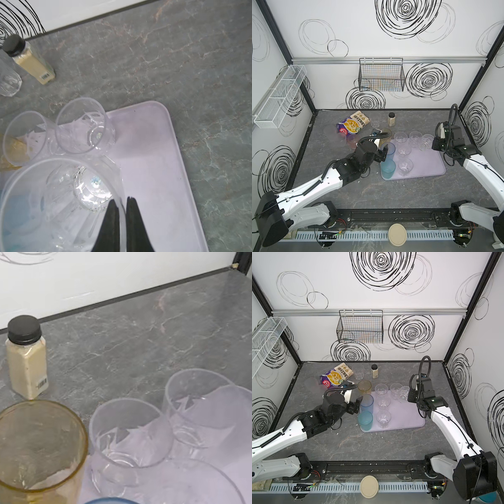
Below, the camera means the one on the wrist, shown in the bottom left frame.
Question: Checking: how far is the surface at [79, 398] from my camera right now?
(A) 2.17m
(B) 0.47m
(C) 1.30m
(D) 0.78m
Answer: (B)

Question: Depth estimate for the surface at [242, 468], please.
(A) 0.84m
(B) 1.68m
(C) 0.42m
Answer: (C)

Question: The surface at [128, 306]: how much farther than the surface at [40, 395]?
(A) 0.02m
(B) 0.04m
(C) 0.09m
(D) 0.19m
Answer: (D)

Question: Depth of the surface at [218, 449] from the viewer?
(A) 0.23m
(B) 0.44m
Answer: (B)

